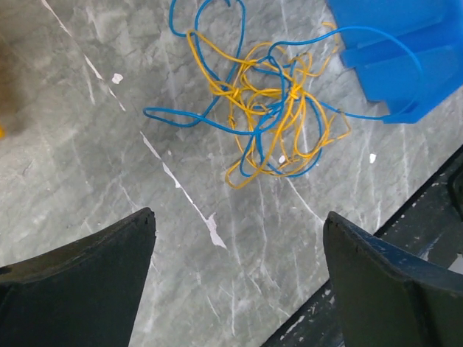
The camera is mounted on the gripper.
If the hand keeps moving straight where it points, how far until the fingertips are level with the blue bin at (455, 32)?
11.4 cm
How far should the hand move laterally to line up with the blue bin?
right by 13.1 cm
